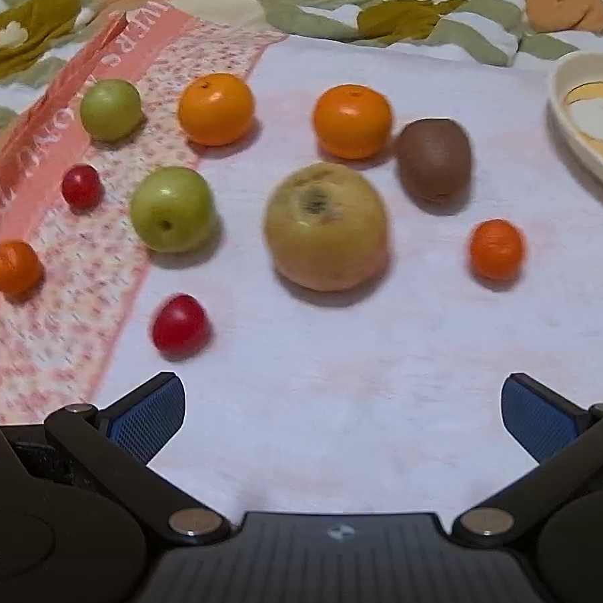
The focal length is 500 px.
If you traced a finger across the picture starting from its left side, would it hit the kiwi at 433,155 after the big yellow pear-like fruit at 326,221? Yes.
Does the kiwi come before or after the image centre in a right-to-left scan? Before.
